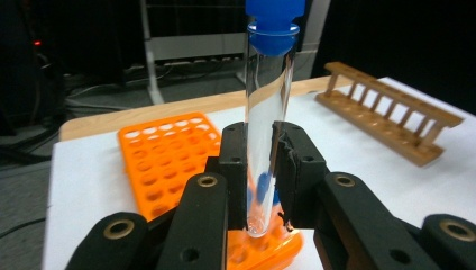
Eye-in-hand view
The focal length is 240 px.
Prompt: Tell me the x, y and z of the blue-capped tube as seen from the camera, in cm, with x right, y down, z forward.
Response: (0.8, -2.4, 5.7)

